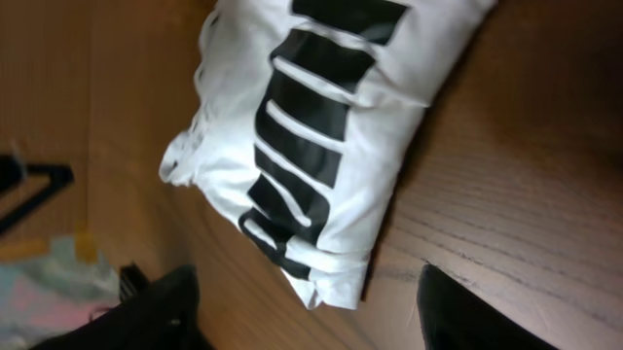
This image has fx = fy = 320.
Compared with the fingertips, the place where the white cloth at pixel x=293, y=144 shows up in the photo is higher.
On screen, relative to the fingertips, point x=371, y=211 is higher.
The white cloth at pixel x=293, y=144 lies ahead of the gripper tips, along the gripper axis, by 106 millimetres.
